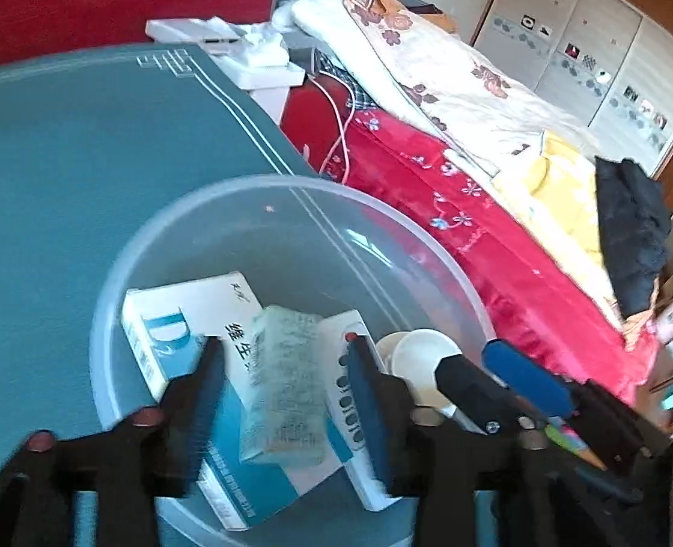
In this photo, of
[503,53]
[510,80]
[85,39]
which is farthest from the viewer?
[503,53]

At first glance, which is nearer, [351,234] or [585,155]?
[351,234]

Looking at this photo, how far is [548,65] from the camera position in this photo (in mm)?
2809

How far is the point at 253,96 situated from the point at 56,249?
0.704 metres

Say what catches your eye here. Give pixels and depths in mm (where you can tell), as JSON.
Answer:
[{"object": "blue-and-white medicine box", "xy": [181, 325], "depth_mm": 147}, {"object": "small pale green box", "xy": [286, 386], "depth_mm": 140}, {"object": "clear plastic bowl", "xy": [228, 207]}, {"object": "teal table", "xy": [18, 151], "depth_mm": 208}]

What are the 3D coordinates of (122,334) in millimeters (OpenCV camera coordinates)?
(-92, 28, 141)

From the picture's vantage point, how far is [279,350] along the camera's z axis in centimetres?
14.8

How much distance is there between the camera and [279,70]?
77.0cm

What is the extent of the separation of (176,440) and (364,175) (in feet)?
4.327

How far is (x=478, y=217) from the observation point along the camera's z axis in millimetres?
1144

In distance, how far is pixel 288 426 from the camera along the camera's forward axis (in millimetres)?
129

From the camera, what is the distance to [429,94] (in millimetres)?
1205

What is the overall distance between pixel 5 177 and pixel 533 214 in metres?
1.235

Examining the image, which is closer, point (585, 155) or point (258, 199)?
point (258, 199)

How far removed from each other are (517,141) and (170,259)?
1276 mm

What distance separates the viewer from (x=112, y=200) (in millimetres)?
221

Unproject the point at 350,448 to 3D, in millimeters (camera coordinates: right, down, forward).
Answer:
(9, 81, 159)

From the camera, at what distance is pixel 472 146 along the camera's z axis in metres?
1.145
